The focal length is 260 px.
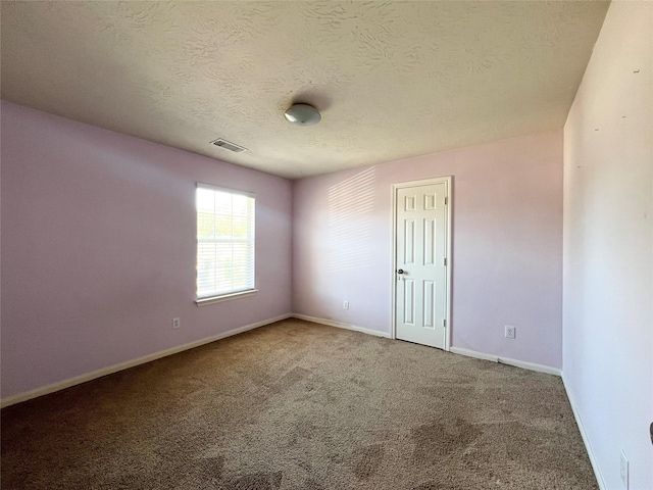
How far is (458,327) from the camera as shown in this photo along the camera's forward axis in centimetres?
314

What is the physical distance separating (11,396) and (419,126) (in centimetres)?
418

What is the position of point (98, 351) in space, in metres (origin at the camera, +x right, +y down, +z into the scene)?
(-2.23, 1.04, 2.59)

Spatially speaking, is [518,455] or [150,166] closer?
[518,455]

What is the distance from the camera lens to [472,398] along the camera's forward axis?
2221 mm

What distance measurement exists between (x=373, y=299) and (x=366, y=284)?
24 centimetres

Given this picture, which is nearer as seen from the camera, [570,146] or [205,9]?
[205,9]

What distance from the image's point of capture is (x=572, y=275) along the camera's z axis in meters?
2.14

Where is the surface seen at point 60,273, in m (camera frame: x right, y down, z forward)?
(-2.39, 0.25, 2.38)

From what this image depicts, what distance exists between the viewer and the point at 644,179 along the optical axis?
3.23ft

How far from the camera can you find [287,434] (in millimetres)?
1812

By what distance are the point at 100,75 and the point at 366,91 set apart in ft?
5.95

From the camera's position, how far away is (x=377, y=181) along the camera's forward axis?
12.4ft

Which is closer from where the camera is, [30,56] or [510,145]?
[30,56]

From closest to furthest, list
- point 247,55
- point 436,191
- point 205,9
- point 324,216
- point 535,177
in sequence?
point 205,9 → point 247,55 → point 535,177 → point 436,191 → point 324,216

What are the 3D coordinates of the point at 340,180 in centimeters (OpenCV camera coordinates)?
(22, -102, 415)

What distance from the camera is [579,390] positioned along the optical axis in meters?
1.89

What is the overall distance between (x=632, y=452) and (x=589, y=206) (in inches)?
51.5

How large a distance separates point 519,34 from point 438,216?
2.05m

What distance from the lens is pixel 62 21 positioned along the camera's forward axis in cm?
134

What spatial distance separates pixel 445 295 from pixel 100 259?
12.3 feet

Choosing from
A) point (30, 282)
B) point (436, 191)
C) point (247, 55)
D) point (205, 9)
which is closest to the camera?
point (205, 9)

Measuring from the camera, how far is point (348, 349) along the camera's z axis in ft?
10.7
